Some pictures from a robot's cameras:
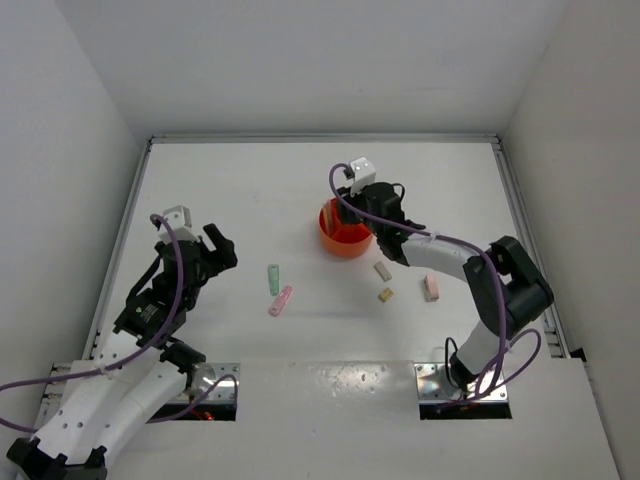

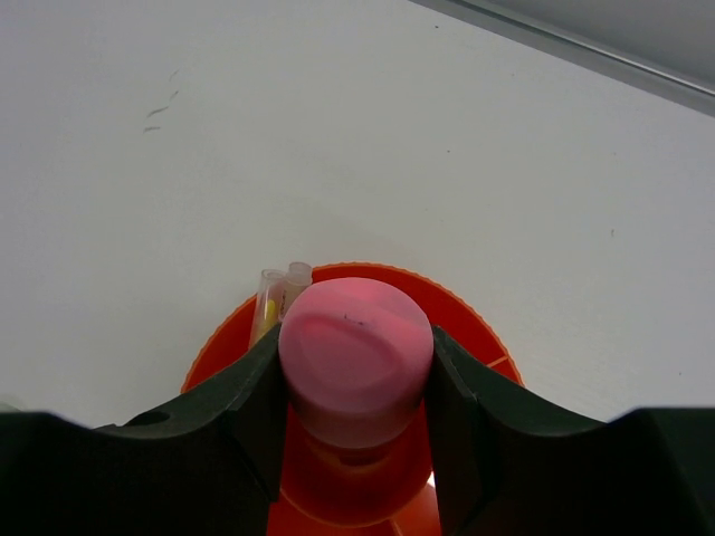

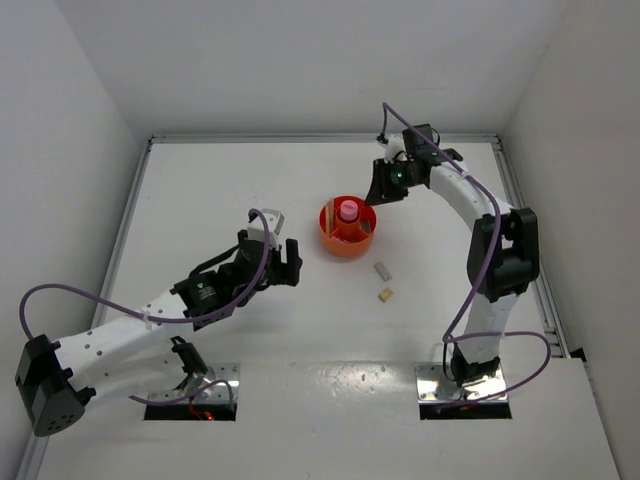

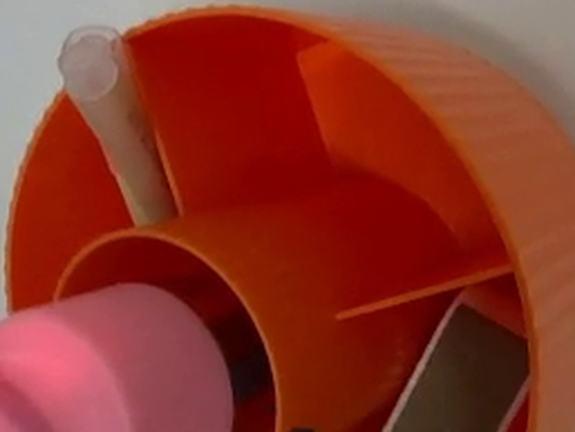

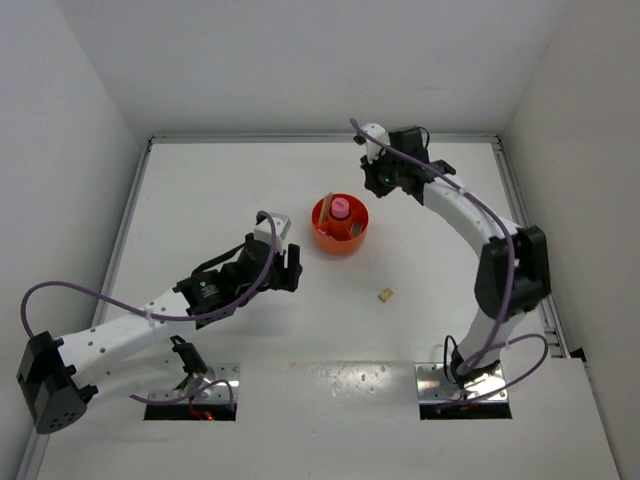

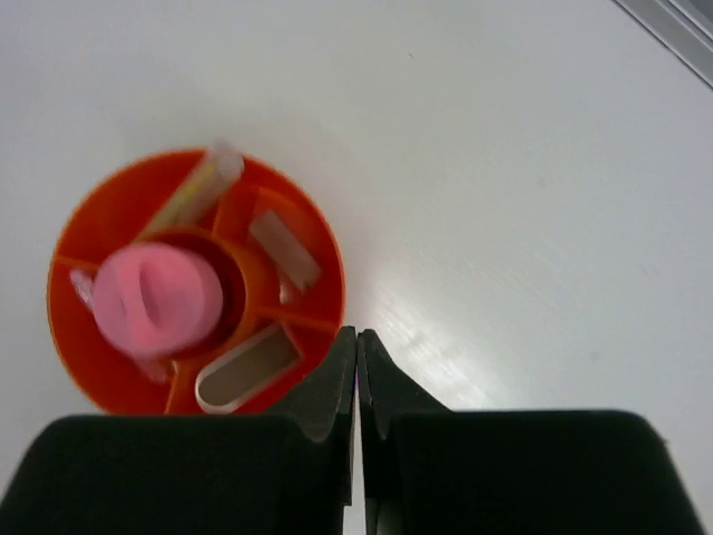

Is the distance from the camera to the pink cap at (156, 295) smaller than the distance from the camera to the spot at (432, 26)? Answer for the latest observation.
yes
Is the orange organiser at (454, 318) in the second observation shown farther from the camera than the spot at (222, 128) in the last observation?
no
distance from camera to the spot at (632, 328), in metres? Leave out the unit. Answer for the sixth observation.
0.320
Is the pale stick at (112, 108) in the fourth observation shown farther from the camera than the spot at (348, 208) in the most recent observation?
no
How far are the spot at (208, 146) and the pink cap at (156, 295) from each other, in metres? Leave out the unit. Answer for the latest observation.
0.184
